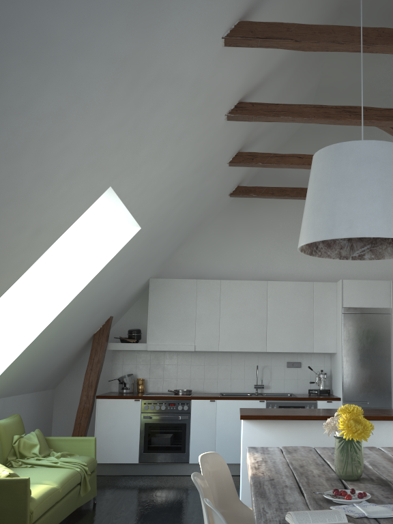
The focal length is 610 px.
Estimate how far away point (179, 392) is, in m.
7.58
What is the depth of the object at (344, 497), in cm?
259.1
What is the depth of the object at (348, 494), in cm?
260.4
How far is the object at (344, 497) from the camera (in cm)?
258.9
